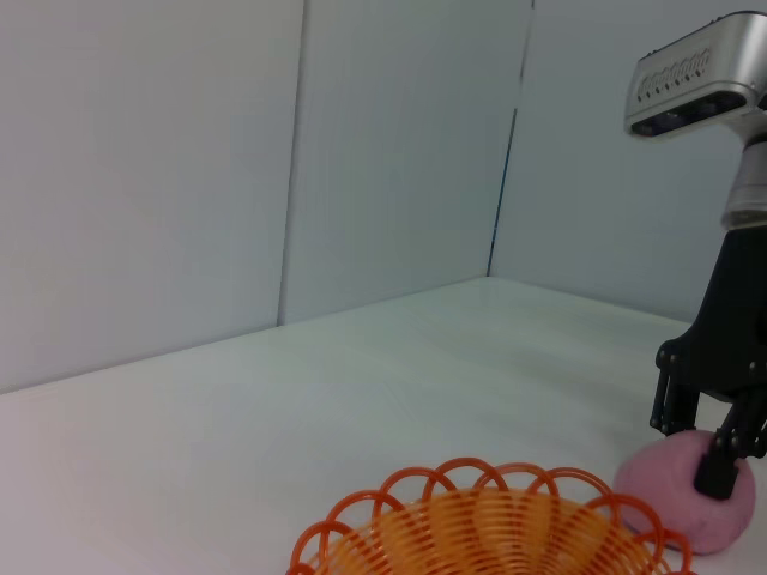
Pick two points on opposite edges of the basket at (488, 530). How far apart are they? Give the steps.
True size ~ 13.3 cm
Edges: (327, 516), (657, 516)
Size in pixels = 657 - 327 = 330 px
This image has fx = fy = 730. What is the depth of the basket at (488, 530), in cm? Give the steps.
Distance from the camera = focal length * true size / size in pixels = 730 * 13.3 / 330 = 29.4 cm
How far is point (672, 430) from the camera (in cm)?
39.0
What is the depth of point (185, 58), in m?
0.475
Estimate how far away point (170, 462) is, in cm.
38.6
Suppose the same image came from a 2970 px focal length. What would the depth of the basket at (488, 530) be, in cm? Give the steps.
Distance from the camera = focal length * true size / size in pixels = 2970 * 13.3 / 330 = 119.7 cm
